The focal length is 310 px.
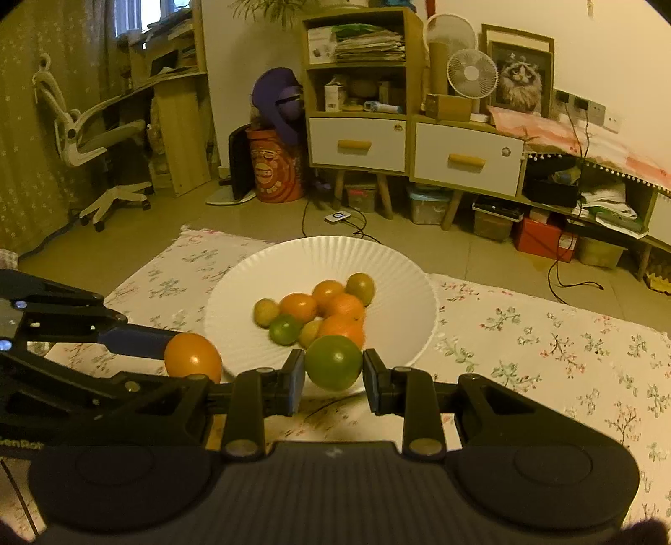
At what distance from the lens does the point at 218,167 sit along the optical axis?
69.22 inches

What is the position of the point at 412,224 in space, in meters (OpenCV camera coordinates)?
(0.305, -0.233, 1.156)

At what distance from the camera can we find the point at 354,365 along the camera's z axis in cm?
14.6

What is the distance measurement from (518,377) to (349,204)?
1100 mm

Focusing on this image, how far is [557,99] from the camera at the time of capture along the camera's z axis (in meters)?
0.79

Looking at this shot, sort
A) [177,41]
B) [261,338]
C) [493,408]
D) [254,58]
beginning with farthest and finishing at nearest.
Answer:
[177,41], [254,58], [261,338], [493,408]

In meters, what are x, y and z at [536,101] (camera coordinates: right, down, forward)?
(0.767, -0.691, 0.836)

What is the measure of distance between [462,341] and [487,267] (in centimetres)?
75.6

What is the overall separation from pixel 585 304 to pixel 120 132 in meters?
2.21

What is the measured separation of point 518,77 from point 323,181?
91.3 centimetres

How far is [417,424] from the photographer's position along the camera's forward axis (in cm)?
6.7

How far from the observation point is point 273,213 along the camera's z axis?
51.35 inches

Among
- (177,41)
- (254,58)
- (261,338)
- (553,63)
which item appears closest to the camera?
(261,338)

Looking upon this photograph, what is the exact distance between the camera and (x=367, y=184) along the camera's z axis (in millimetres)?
1159

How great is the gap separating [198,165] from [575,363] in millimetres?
1985

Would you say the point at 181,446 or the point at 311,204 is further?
the point at 311,204

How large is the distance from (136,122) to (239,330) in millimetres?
1732

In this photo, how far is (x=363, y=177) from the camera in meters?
1.16

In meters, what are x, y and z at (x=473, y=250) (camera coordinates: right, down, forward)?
(0.487, -0.121, 1.003)

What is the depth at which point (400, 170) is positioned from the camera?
1.02m

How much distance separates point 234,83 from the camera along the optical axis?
1.36 metres

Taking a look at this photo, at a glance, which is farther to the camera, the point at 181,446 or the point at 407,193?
the point at 407,193

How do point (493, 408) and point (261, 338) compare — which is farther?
point (261, 338)
